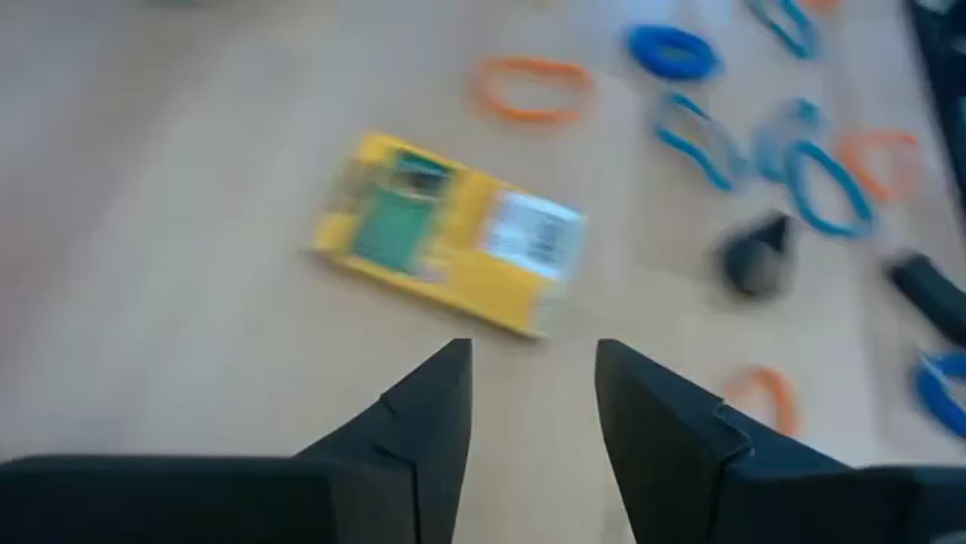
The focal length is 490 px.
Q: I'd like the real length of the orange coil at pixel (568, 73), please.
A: Maybe 0.070 meters.
